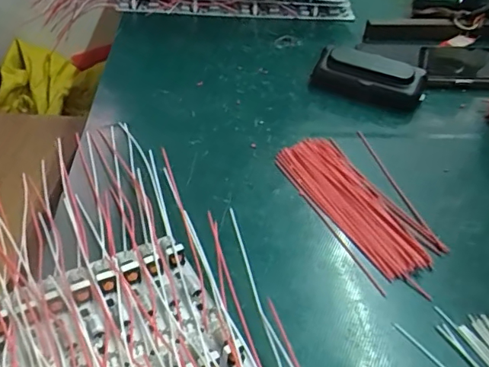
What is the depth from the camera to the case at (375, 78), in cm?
49.3
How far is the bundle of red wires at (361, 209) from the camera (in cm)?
37.4
